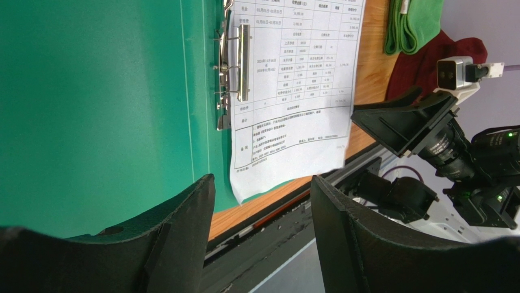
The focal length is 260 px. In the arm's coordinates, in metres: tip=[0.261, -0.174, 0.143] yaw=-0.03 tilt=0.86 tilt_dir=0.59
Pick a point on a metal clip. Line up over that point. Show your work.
Metal clip: pixel (222, 105)
Spot straight below the gripper: (160, 124)
Offset right in the picture ≈ 0.068 m
Offset up in the picture ≈ 0.007 m
Picture right, in the arm's axes = (cos(yaw), sin(yaw)) = (cos(-0.03), sin(-0.03)) = (1.000, -0.030)
Picture up, in the arm's axes = (-sin(yaw), cos(yaw)) = (0.030, 1.000)
Move = offset right × picture right + offset up × picture up = 0.068 × (1.000, -0.030) + 0.007 × (0.030, 1.000) = (0.068, 0.005) m
Target = tip + move = (0.261, -0.174) + (0.068, 0.005) = (0.329, -0.169) m
Distance to move = √(0.068² + 0.005²) = 0.068 m
Lined up already (within 0.02 m)? 0.068 ≥ 0.02, so no
